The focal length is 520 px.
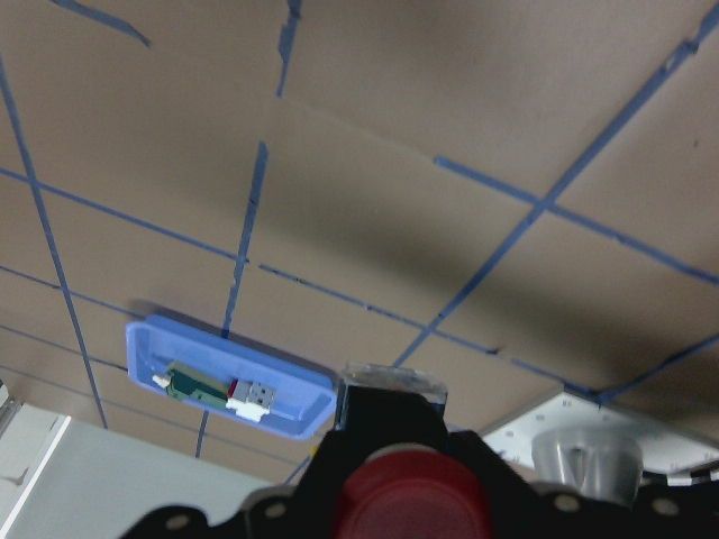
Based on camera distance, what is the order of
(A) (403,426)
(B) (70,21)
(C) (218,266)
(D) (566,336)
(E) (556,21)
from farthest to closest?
(C) (218,266), (D) (566,336), (B) (70,21), (E) (556,21), (A) (403,426)

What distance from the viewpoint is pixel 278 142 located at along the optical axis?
45.2 centimetres

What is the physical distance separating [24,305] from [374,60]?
757 millimetres

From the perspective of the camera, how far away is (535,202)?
445 mm

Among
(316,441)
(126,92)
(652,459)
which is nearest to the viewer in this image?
(126,92)

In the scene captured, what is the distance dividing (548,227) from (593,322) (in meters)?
0.157

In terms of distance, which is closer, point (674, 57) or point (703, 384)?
point (674, 57)

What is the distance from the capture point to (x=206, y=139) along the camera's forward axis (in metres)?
0.467

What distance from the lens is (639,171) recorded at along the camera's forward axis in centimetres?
39.8

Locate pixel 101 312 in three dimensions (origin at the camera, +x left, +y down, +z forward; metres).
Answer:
(0.398, 0.066, 0.799)

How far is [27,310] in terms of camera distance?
0.852 m

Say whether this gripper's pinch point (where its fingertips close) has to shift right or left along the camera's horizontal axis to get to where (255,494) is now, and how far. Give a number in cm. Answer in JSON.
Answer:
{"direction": "left", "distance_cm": 3.5}

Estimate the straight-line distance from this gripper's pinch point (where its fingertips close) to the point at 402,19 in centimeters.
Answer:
29.0

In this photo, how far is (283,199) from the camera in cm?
50.7

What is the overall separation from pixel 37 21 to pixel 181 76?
117mm

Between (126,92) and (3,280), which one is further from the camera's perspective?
(3,280)

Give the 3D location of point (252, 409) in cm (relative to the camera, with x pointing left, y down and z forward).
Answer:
(18.4, 23.5, 87.8)

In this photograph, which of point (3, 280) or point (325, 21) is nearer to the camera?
point (325, 21)

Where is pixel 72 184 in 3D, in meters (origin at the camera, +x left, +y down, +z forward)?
(0.311, -0.091, 0.561)

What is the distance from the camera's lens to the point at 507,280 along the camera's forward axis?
1.747 feet

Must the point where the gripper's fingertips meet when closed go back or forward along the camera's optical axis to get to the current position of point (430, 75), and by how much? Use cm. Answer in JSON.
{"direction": "forward", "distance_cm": 21.3}

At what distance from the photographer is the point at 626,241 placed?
458 mm

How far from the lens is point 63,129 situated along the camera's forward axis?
1.628ft

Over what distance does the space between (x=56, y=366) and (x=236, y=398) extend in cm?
44.1

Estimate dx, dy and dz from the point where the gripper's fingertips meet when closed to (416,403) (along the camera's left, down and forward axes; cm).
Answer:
(-0.5, -1.6, 0.4)

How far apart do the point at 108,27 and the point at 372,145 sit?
0.221 metres

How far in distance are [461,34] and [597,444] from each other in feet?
1.967
